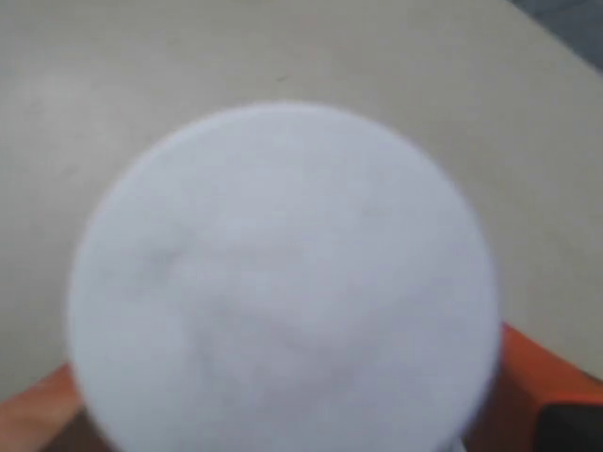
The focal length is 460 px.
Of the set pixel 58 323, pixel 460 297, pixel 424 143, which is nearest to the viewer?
pixel 460 297

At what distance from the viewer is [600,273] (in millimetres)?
363

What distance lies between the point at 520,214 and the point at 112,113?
1.100 feet

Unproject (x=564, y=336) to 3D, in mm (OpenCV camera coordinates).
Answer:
(194, 95, 344)

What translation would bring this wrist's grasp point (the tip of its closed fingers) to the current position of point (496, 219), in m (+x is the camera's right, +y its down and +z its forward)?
(0.153, -0.024, 0.249)

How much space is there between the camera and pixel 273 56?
0.40m

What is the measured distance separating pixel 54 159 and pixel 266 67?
7.23 inches

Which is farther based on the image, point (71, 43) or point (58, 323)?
point (71, 43)

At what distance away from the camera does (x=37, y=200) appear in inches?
13.72

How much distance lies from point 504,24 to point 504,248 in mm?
215

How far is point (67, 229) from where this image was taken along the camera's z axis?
343mm

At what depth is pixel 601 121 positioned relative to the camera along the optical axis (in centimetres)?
40.7

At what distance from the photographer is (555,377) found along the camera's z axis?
7.8cm

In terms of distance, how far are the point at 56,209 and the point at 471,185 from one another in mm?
321

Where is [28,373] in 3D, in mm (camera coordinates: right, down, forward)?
(-180, 111, 312)

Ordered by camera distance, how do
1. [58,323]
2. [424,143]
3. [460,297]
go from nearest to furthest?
1. [460,297]
2. [58,323]
3. [424,143]

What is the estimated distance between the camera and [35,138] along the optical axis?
0.36m

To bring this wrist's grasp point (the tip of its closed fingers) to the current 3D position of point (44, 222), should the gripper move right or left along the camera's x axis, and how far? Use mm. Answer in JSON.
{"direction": "left", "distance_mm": 189}

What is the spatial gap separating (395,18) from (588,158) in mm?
205

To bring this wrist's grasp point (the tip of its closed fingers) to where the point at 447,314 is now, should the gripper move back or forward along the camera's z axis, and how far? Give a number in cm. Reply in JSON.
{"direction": "back", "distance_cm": 5.0}

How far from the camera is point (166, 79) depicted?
38.6 cm

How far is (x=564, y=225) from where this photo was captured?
37.3cm

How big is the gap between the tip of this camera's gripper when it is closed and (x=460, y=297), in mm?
58

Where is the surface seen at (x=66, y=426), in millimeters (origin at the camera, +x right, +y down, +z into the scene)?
(-34, 32, 69)

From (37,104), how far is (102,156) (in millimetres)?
70

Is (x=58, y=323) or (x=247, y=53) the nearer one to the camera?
(x=58, y=323)

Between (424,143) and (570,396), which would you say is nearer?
(570,396)
